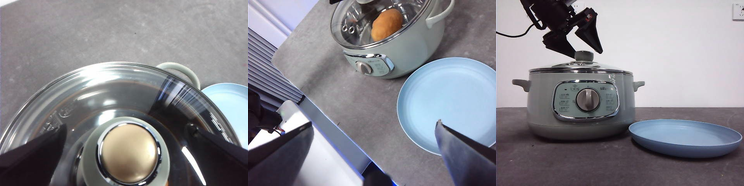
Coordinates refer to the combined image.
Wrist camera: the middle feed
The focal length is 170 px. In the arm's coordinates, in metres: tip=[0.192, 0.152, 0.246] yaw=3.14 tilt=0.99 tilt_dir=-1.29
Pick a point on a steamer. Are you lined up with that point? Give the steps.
Steamer: at (403, 46)
Spot straight below the gripper: (424, 172)
Offset right in the picture ≈ 0.008 m (measured in the arm's xy plane; from this camera angle, the point appears left of the landing spot)
Offset up in the picture ≈ 0.204 m
Picture right, in the arm's axes = (cos(yaw), sin(yaw)) = (cos(3.14), sin(3.14)) = (-1.000, 0.002)
Picture up, in the arm's axes = (-sin(yaw), cos(yaw)) = (-0.002, -1.000)
Move = offset right × picture right + offset up × picture up = 0.008 × (-1.000, 0.002) + 0.204 × (-0.002, -1.000) = (-0.008, -0.204) m
New position = tip + move = (0.192, 0.152) + (-0.008, -0.204) = (0.184, -0.052) m
Distance to move = √((-0.008)² + (-0.204)²) = 0.204 m
Lined up (within 0.02 m)? 0.204 ≥ 0.02, so no
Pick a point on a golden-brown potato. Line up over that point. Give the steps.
Golden-brown potato: at (386, 24)
Spot straight below the gripper: (424, 172)
Offset right in the picture ≈ -0.023 m
Offset up in the picture ≈ 0.286 m
Picture right, in the arm's axes = (cos(yaw), sin(yaw)) = (cos(3.14), sin(3.14)) = (-1.000, 0.002)
Picture up, in the arm's axes = (-sin(yaw), cos(yaw)) = (-0.002, -1.000)
Move = offset right × picture right + offset up × picture up = -0.023 × (-1.000, 0.002) + 0.286 × (-0.002, -1.000) = (0.022, -0.286) m
New position = tip + move = (0.192, 0.152) + (0.022, -0.286) = (0.214, -0.134) m
Distance to move = √(0.022² + (-0.286)²) = 0.287 m
Already lined up (within 0.02 m)? 0.287 ≥ 0.02, so no
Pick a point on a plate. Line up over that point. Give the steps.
Plate: at (449, 102)
Spot straight below the gripper: (424, 172)
Offset right in the picture ≈ 0.069 m
Offset up in the picture ≈ 0.123 m
Picture right, in the arm's axes = (cos(yaw), sin(yaw)) = (cos(3.14), sin(3.14)) = (-1.000, 0.002)
Picture up, in the arm's axes = (-sin(yaw), cos(yaw)) = (-0.002, -1.000)
Move = offset right × picture right + offset up × picture up = 0.069 × (-1.000, 0.002) + 0.123 × (-0.002, -1.000) = (-0.069, -0.123) m
New position = tip + move = (0.192, 0.152) + (-0.069, -0.123) = (0.123, 0.029) m
Distance to move = √((-0.069)² + (-0.123)²) = 0.141 m
Already lined up (within 0.02 m)? 0.141 ≥ 0.02, so no
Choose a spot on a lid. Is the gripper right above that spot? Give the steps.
Lid: at (363, 19)
Spot straight below the gripper: (424, 172)
Offset right in the picture ≈ -0.090 m
Offset up in the picture ≈ 0.362 m
Picture right, in the arm's axes = (cos(yaw), sin(yaw)) = (cos(3.14), sin(3.14)) = (-1.000, 0.002)
Picture up, in the arm's axes = (-sin(yaw), cos(yaw)) = (-0.002, -1.000)
Move = offset right × picture right + offset up × picture up = -0.090 × (-1.000, 0.002) + 0.362 × (-0.002, -1.000) = (0.089, -0.362) m
New position = tip + move = (0.192, 0.152) + (0.089, -0.362) = (0.281, -0.210) m
Distance to move = √(0.089² + (-0.362)²) = 0.373 m
Lined up (within 0.02 m)? 0.373 ≥ 0.02, so no
